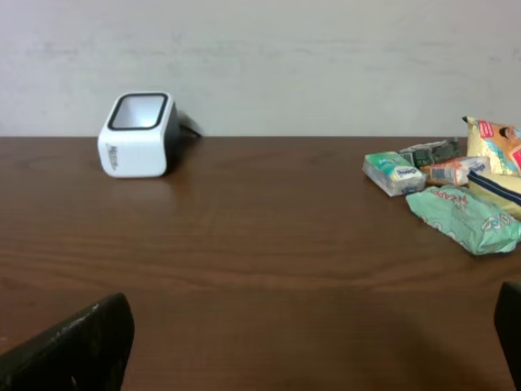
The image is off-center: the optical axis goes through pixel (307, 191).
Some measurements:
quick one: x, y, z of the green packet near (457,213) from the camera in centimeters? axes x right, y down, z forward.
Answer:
[15.5, 2.2, 36.5]
